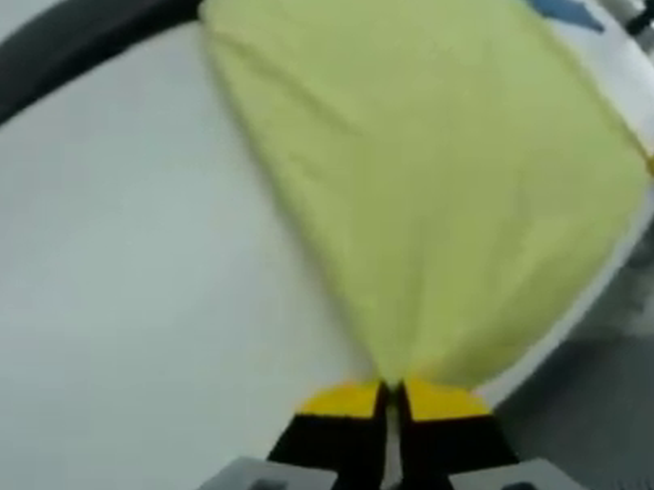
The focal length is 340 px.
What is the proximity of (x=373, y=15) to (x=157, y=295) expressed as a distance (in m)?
0.21

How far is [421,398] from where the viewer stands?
9.4 cm

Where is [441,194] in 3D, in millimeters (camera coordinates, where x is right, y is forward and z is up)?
(54, 156, 24)

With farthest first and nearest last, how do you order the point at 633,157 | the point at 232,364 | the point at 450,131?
the point at 633,157 > the point at 450,131 > the point at 232,364

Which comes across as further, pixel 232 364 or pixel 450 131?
pixel 450 131

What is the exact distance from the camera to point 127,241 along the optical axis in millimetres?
123

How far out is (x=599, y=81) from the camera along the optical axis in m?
0.27

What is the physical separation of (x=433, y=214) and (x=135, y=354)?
140mm

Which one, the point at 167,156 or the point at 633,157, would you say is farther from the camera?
the point at 633,157

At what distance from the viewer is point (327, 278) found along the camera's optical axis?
135mm

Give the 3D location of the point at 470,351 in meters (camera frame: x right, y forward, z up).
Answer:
(0.060, 0.134, -0.047)

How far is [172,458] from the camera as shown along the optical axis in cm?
10.0

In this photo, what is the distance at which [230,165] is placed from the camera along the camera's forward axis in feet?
0.47

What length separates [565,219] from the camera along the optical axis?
17.6cm

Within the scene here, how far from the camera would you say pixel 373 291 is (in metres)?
0.13

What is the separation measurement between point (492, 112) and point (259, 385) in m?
0.20

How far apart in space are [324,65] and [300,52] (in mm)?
16

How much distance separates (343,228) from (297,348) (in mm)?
51

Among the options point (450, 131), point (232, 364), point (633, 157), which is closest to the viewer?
point (232, 364)

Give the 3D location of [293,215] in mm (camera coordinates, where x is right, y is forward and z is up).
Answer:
(-14, 141, 12)

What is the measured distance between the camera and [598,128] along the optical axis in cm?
22.6

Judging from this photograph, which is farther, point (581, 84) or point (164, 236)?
point (581, 84)

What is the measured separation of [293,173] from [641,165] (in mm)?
342
